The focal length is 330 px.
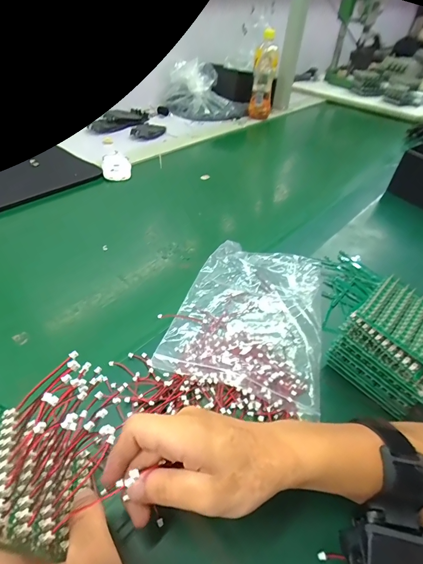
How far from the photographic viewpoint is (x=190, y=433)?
8.66 inches

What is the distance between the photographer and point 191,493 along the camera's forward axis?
0.704 ft

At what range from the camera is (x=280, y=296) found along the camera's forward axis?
1.443ft

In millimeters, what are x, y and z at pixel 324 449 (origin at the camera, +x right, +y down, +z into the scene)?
(80, 120, 239)

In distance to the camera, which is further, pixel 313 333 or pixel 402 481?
pixel 313 333

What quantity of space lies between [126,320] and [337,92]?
50.13 inches

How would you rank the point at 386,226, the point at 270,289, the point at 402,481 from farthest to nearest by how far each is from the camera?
the point at 386,226, the point at 270,289, the point at 402,481

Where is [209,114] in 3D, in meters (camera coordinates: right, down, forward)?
(-0.006, -0.498, 0.997)

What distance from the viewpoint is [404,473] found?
0.764 feet

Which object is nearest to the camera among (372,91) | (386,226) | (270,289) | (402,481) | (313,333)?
(402,481)

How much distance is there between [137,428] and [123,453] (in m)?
0.020

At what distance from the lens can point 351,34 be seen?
1340 mm

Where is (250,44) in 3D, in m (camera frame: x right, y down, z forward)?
(0.140, -0.847, 1.191)

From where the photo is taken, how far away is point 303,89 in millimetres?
1437

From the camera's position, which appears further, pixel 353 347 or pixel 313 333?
pixel 313 333

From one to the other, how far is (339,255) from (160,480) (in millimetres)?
426

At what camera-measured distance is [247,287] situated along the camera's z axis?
0.446 m

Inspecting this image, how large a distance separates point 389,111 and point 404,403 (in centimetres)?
122.5

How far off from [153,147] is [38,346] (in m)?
0.589

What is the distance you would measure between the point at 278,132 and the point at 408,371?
1.035 meters

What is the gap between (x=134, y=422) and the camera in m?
0.229

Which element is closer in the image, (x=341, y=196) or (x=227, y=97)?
(x=341, y=196)

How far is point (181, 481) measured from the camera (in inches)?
8.59
